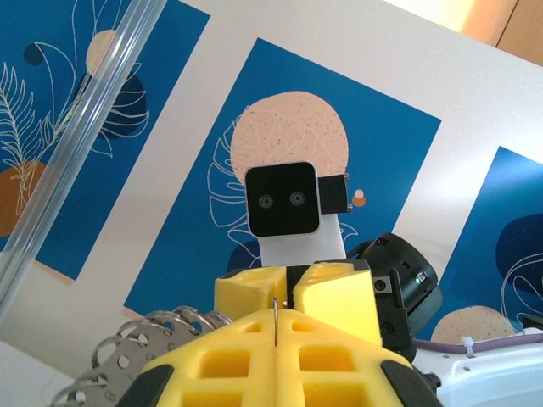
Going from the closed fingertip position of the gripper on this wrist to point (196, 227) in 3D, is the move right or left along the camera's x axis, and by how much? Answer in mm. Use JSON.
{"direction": "left", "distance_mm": 154}

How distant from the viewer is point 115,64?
0.677 meters

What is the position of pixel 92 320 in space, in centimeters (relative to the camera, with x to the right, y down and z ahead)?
(-36.0, 23.5, 66.4)

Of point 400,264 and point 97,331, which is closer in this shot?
point 400,264

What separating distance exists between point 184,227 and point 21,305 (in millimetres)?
369

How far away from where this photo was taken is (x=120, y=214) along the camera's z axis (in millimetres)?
679

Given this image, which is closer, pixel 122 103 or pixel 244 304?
pixel 244 304

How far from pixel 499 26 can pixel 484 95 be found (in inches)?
14.44

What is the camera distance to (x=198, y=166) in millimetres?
681

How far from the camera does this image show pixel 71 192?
2.249 feet

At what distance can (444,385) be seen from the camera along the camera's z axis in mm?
252

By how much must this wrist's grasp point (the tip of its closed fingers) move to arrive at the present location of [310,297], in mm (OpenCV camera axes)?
(10, -7, 4)

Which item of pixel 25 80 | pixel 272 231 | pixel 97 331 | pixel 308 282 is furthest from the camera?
pixel 97 331

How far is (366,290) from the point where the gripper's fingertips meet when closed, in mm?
38

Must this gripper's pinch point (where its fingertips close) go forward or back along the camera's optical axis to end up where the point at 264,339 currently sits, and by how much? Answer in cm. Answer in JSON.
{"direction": "back", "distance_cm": 2.0}

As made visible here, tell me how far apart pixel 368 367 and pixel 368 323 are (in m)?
0.051

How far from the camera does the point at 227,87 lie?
0.692m

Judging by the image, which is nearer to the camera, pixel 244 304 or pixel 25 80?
pixel 244 304

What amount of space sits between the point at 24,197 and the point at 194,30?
47.8cm

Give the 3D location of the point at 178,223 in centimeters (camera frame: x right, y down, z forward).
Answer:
(-18.9, 4.1, 67.4)

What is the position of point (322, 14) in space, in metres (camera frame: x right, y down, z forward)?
(0.107, -0.397, 0.698)

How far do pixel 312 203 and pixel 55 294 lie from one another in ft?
2.267

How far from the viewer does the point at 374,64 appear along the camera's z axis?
68.6cm

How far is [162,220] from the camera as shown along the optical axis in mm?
675

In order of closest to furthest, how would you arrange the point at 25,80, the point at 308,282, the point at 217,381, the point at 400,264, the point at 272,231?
the point at 217,381
the point at 308,282
the point at 272,231
the point at 400,264
the point at 25,80

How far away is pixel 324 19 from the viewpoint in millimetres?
697

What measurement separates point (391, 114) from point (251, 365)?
69.2 cm
